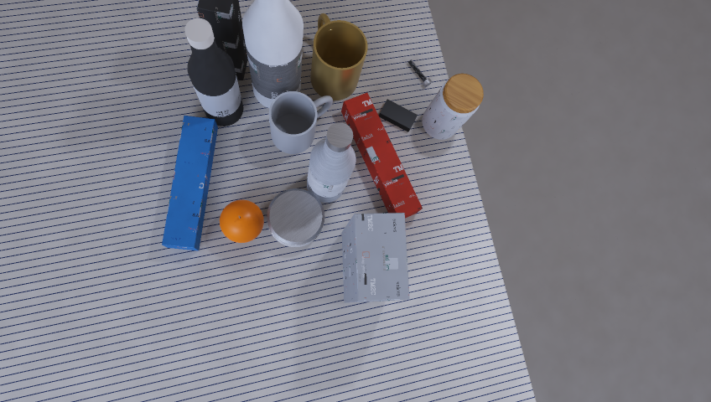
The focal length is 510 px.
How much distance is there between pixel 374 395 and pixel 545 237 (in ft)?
3.229

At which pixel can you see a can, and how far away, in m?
[295, 217], 0.741 m

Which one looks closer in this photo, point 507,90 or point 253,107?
point 253,107

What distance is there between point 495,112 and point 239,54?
1.062 meters

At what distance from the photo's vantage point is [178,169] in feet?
2.400

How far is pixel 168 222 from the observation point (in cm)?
71.4

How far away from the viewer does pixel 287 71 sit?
689 millimetres

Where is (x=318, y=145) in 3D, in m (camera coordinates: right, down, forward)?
(-0.047, -0.071, 0.643)

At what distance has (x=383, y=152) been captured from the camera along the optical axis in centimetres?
77.1

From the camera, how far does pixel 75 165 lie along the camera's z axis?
0.751 metres

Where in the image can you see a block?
[397, 115]

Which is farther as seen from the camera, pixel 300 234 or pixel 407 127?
pixel 407 127

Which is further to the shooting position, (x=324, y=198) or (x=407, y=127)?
(x=407, y=127)

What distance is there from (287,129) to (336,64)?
0.139 meters

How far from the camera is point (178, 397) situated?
70.3cm

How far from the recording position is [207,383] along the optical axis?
712mm

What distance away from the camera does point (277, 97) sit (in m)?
0.724

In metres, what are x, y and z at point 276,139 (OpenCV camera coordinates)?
(-0.119, -0.092, 0.758)

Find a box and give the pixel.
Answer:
(190, 183)

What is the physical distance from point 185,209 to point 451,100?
40.8 centimetres
